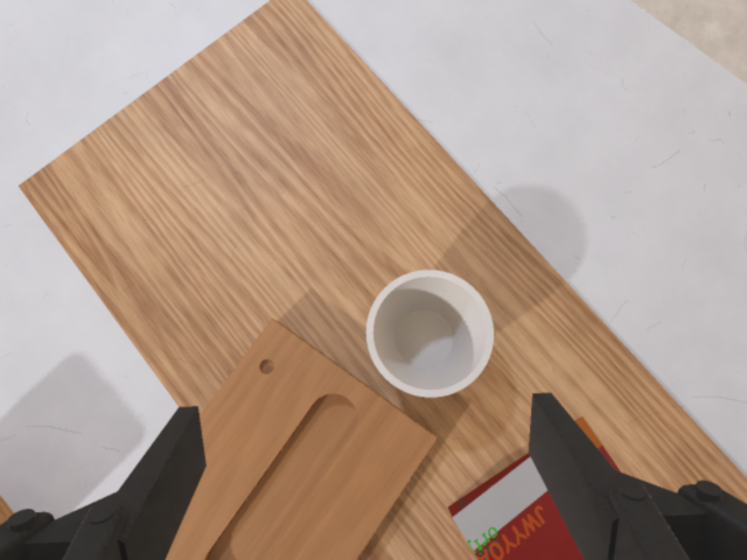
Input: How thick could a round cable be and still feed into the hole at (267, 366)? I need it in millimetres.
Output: about 9 mm
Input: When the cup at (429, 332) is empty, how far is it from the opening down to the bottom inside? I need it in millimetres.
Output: about 46 mm
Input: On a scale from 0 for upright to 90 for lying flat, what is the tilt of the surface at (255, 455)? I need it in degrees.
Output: about 90 degrees
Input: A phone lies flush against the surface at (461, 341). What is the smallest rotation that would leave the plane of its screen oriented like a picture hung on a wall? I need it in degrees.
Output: about 19 degrees
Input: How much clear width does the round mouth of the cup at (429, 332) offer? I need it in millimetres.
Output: about 60 mm
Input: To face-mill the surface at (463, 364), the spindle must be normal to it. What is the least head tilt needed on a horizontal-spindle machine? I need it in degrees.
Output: about 15 degrees
